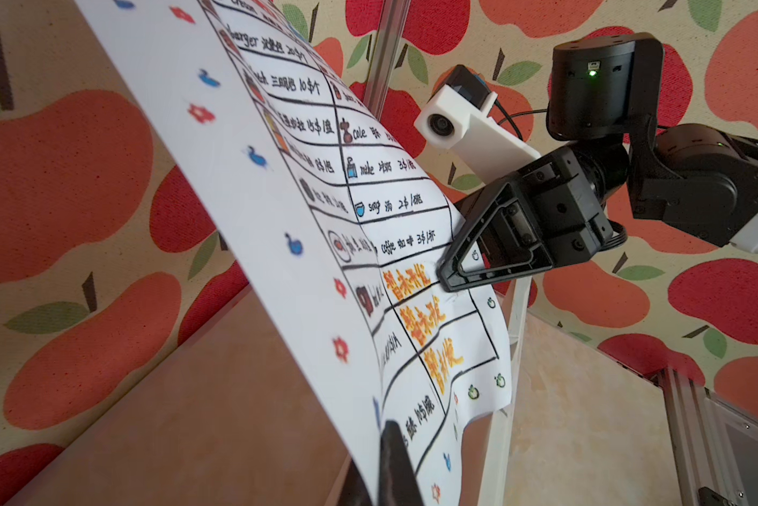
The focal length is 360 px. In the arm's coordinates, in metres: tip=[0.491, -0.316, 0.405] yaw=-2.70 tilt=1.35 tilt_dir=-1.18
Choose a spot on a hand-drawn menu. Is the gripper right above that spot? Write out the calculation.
Hand-drawn menu: at (377, 362)
Where the gripper would land: (379, 438)
Gap right in the picture ≈ -0.005 m
Gap up in the picture ≈ 0.011 m
Picture right, in the arm's axes = (cos(yaw), sin(yaw)) = (cos(-2.70), sin(-2.70)) = (-0.904, -0.427)
Picture up, in the arm's axes = (-sin(yaw), cos(yaw)) = (0.427, -0.904)
Move = gap right × picture right + gap up × picture up = -0.005 × (-0.904, -0.427) + 0.011 × (0.427, -0.904) = (0.009, -0.008) m
Target = tip + move = (0.491, -0.316) + (0.009, -0.008) = (0.500, -0.324) m
Length of the move = √(0.009² + (-0.008)²) = 0.012 m
Lined up (within 0.02 m)? 0.012 < 0.02, so yes
